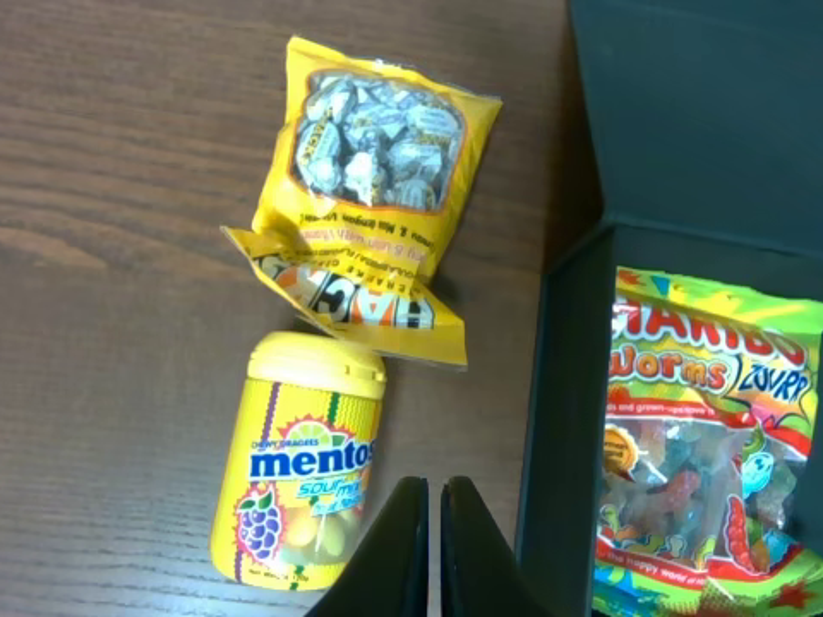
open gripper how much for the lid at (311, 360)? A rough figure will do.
2 centimeters wide.
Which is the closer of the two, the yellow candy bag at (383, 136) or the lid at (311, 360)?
The closer one is the lid.
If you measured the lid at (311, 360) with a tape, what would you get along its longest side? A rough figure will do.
That's around 5 centimeters.
